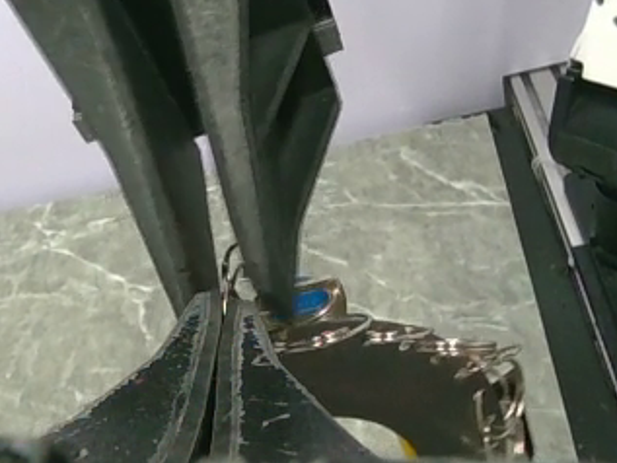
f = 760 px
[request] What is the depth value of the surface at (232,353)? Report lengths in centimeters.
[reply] 11.3cm
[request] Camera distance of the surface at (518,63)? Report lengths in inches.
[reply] 31.2in
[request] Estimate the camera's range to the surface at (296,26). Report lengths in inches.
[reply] 7.4in
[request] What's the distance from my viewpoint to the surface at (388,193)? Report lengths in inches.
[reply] 27.6in
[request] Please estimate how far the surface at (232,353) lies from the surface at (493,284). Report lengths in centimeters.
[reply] 48.9cm
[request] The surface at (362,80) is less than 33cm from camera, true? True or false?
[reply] False
